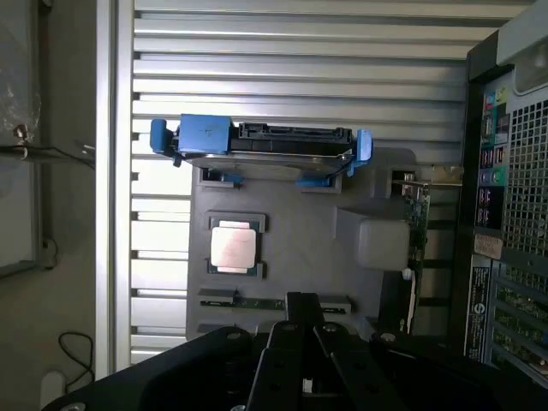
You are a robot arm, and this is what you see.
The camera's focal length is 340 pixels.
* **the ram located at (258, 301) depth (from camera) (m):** 0.332
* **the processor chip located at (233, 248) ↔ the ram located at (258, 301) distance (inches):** 2.4
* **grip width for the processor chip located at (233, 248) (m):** 0.044
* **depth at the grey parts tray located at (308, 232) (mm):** 330
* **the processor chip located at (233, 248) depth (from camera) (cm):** 31.9
